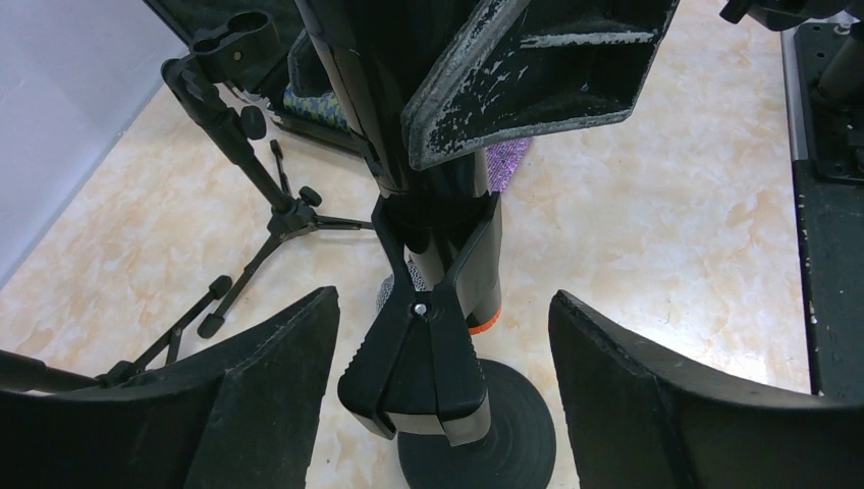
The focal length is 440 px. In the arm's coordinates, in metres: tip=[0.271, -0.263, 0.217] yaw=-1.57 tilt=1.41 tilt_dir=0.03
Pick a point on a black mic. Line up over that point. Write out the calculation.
Black mic: at (438, 199)
Spot straight below the gripper: (439, 301)
Error right in the image: about 0.006 m
Error up in the image: about 0.018 m
Image right, in the arm's axes = (cos(yaw), sin(yaw)) = (cos(-1.57), sin(-1.57)) = (0.001, -1.000)
Image up, in the arm's axes = (-sin(yaw), cos(yaw)) = (1.000, 0.001)
Move = error right * image right + error up * image up = 0.006 * (0.001, -1.000) + 0.018 * (1.000, 0.001) = (0.018, -0.006) m
Goal = tip + move = (0.271, -0.263) + (0.018, -0.006) = (0.289, -0.269) m
Distance to move = sqrt(0.018^2 + (-0.006)^2) = 0.019 m
Lined up before the move (within 0.02 m)? 0.019 < 0.02, so yes
